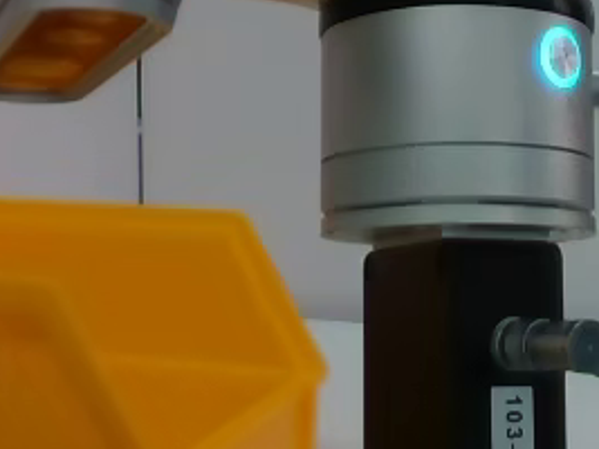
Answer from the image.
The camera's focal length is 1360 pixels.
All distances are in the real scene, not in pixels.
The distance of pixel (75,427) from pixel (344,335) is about forty-two centimetres.
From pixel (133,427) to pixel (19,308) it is five centimetres.
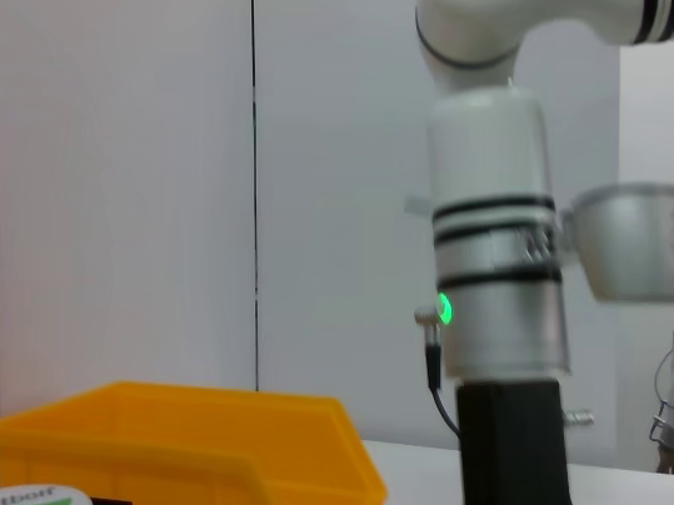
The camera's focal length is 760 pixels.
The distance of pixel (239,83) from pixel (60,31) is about thirty centimetres.
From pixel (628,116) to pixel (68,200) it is two hundred centimetres.
